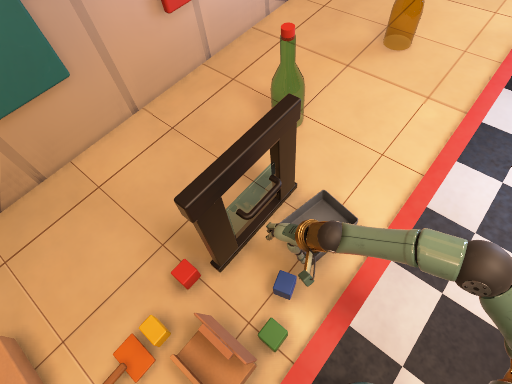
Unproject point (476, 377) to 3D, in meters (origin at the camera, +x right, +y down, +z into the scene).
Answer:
(1.037, 0.872, 1.483)

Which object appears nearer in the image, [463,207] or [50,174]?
[50,174]

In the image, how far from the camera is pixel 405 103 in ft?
3.599

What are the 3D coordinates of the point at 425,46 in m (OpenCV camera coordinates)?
(0.675, -0.579, 1.255)

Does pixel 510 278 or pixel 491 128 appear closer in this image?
pixel 510 278

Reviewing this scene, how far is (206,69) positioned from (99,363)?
107.2cm

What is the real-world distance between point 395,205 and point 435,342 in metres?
1.110

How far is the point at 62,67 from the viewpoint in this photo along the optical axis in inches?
35.01

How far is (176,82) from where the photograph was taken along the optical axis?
4.220 feet

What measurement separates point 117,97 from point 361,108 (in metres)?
0.860

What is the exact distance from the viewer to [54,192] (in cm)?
101.4

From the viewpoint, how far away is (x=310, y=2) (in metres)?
1.503

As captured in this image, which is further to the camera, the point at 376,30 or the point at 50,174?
the point at 376,30

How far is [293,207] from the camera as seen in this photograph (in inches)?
35.92

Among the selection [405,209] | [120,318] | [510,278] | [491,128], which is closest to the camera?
[510,278]

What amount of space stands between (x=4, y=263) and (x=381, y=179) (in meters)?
1.112

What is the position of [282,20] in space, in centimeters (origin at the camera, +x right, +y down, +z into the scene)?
(12.1, -78.3, 144.0)

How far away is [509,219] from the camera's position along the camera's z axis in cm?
188.8

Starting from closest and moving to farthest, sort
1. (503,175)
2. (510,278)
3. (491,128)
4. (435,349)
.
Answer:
(510,278) → (435,349) → (503,175) → (491,128)

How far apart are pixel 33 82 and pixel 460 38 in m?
1.514

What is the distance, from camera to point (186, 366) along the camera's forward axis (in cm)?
65.2

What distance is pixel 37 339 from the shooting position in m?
0.773

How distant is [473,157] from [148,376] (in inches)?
91.93
